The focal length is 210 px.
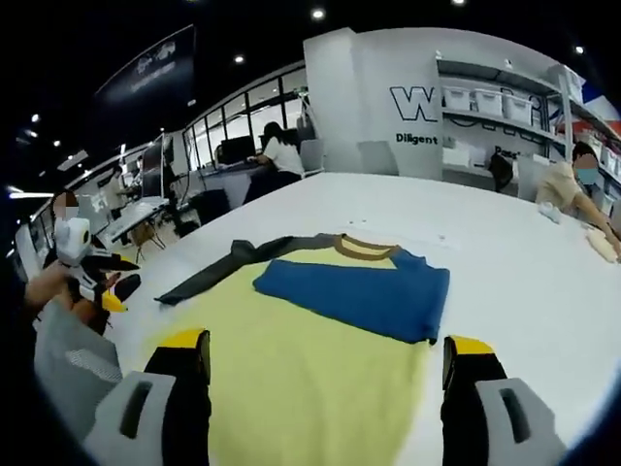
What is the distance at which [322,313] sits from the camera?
262 mm

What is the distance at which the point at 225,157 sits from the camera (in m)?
2.402

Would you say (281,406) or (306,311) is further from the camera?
(306,311)

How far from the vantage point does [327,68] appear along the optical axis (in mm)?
1870

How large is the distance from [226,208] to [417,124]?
2.562 meters

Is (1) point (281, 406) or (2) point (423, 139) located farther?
(2) point (423, 139)

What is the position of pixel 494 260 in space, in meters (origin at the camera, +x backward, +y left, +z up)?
(-0.299, -0.344, -0.035)

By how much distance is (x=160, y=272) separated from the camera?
0.395 metres

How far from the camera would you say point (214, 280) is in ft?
1.136

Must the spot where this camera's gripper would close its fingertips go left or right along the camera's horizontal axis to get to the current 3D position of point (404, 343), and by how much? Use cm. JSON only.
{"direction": "right", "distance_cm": 8.5}

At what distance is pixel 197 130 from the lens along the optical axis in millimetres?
4395

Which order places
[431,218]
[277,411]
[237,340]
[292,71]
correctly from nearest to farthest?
[277,411]
[237,340]
[431,218]
[292,71]

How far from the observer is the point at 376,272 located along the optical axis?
32.0 centimetres

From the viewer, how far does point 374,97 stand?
1.996m

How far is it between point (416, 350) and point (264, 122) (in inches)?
167.70

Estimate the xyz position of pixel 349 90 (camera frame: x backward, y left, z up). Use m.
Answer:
(-1.933, -0.335, 1.822)

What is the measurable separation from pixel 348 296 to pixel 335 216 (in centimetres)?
31.1

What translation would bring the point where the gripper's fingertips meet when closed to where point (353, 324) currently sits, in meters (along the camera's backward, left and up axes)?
(-0.113, -0.029, -0.047)

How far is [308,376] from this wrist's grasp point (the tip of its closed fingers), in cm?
10.7

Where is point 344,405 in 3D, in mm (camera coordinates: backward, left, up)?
(-152, -23, -157)

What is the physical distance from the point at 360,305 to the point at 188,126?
22.307 feet

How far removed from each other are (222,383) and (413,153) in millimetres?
2637

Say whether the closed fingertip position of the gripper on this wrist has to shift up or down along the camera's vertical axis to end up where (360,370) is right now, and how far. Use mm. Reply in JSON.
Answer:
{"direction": "down", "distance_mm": 80}

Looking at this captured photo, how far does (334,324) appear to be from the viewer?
24.6cm

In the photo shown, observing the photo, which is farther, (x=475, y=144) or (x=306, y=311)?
(x=475, y=144)

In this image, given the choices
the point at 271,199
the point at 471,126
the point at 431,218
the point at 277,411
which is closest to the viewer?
the point at 277,411

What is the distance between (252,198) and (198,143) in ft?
14.811
